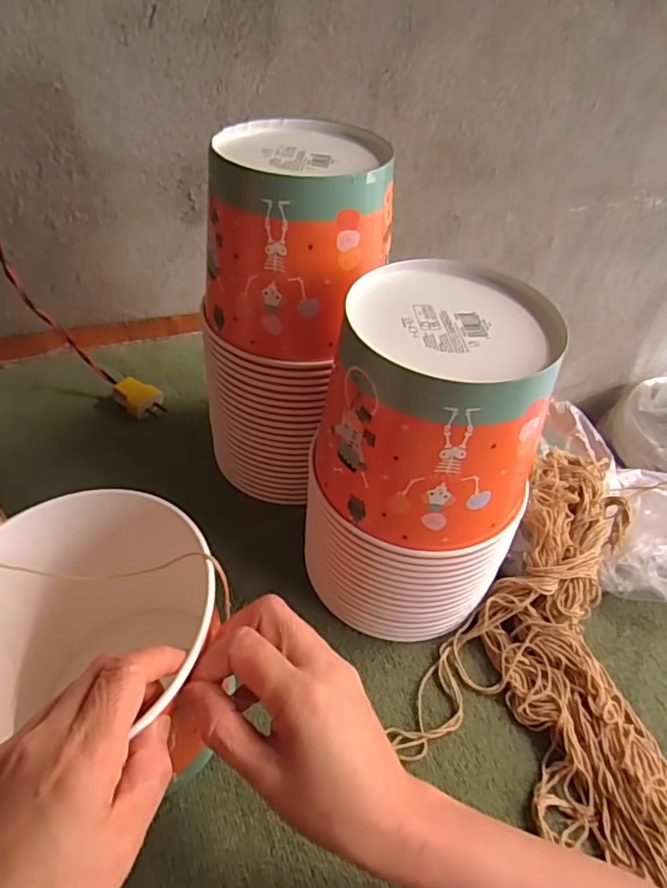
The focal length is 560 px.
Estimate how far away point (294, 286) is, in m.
0.417
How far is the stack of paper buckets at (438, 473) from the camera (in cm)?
41.5
